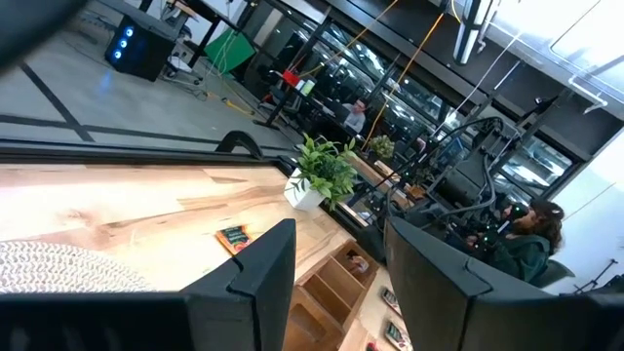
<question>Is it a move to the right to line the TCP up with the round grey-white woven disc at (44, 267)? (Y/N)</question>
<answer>N</answer>
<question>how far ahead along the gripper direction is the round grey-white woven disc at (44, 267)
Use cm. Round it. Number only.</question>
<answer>10</answer>
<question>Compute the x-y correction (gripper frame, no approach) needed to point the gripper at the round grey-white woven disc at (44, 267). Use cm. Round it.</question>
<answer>21 left, then 9 down</answer>
